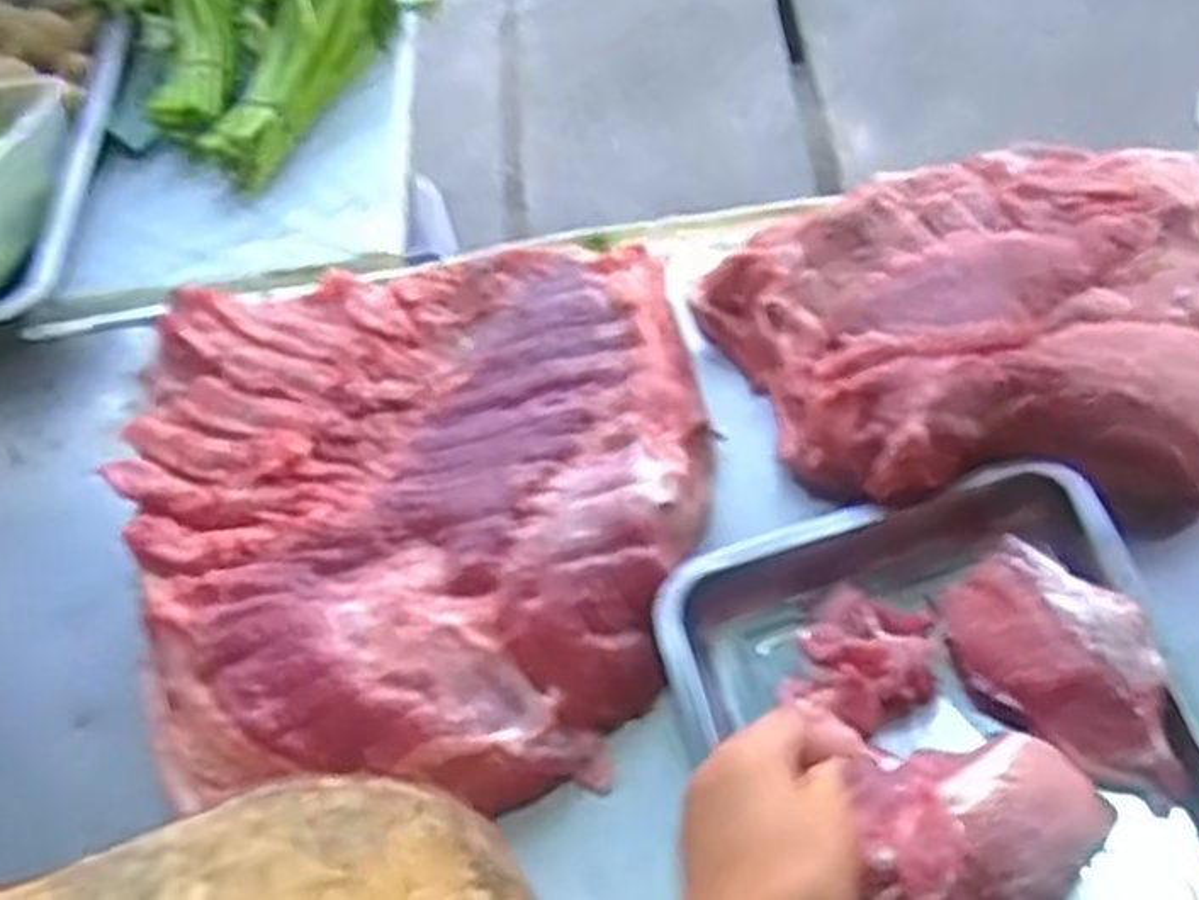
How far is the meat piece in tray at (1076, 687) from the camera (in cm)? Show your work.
Endpoints: (937, 606), (1183, 765)
True size ≈ 15.7 cm
Size in pixels = √((1183 − 937)² + (765 − 606)²) = 293 px
Focal length ≈ 1240 px
Distance = focal length × true size ÷ size in pixels = 1240 × 15.7 ÷ 293 = 66.4 cm
